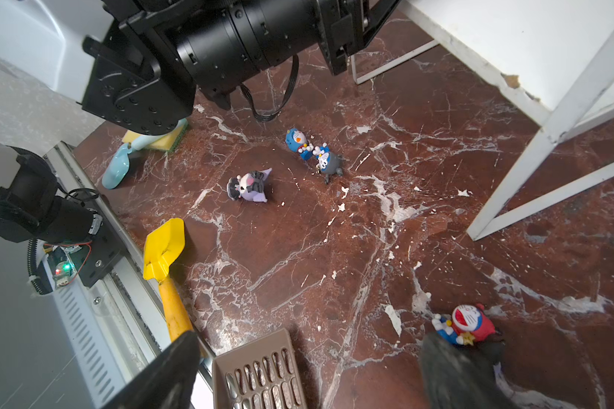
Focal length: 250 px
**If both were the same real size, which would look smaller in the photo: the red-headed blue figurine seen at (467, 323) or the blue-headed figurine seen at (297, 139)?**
the blue-headed figurine

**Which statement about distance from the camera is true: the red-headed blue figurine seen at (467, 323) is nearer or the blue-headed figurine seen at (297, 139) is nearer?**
the red-headed blue figurine is nearer

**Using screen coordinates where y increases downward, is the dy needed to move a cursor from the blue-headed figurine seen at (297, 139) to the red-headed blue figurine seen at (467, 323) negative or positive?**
positive

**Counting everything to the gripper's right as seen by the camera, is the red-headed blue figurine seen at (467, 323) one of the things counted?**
yes

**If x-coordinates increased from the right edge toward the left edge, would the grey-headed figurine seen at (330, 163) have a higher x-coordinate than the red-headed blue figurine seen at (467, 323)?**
yes

